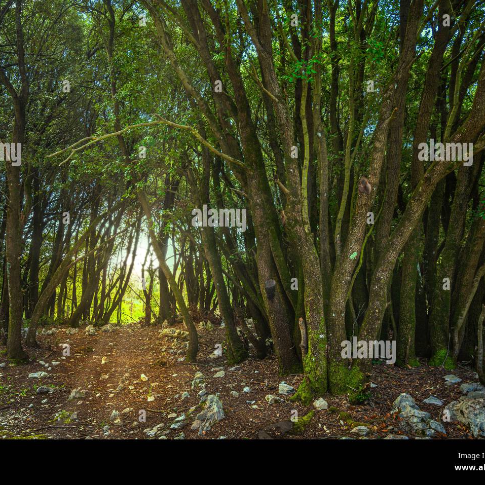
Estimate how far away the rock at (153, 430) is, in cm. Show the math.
Edges: (144, 432), (164, 425)
True size ≈ 27.6 cm
Apparent size = √((164 − 144)² + (432 − 425)²) = 21 px
Focal length ≈ 380 px
Depth = focal length × true size ÷ apparent size = 380 × 27.6 ÷ 21 = 499.4 cm
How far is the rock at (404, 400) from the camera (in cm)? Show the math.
Edges: (393, 403), (415, 402)
True size ≈ 27.3 cm
Apparent size = √((415 − 393)² + (403 − 402)²) = 22 px
Depth = focal length × true size ÷ apparent size = 380 × 27.3 ÷ 22 = 471.5 cm
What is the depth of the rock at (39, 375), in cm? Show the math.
Edges: (28, 377), (48, 374)
True size ≈ 40.3 cm
Apparent size = √((48 − 28)² + (377 − 374)²) = 20 px
Depth = focal length × true size ÷ apparent size = 380 × 40.3 ÷ 20 = 765.7 cm
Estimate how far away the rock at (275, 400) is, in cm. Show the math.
Edges: (265, 397), (284, 401)
True size ≈ 26.8 cm
Apparent size = √((284 − 265)² + (401 − 397)²) = 19 px
Depth = focal length × true size ÷ apparent size = 380 × 26.8 ÷ 19 = 536.0 cm
